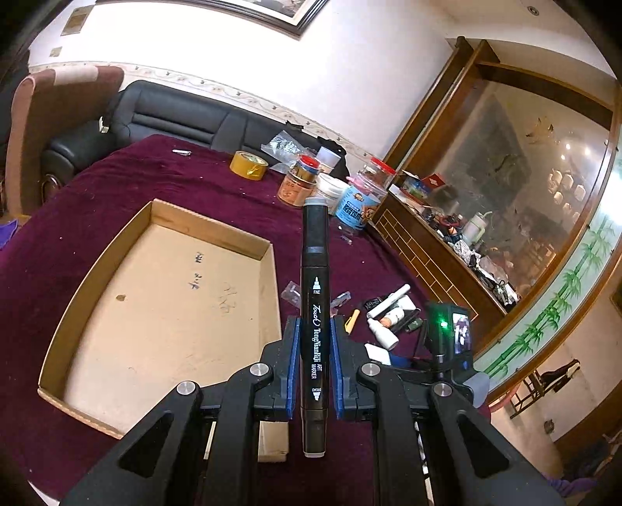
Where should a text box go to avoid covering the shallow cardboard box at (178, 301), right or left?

right

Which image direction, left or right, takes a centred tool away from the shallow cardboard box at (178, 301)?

right

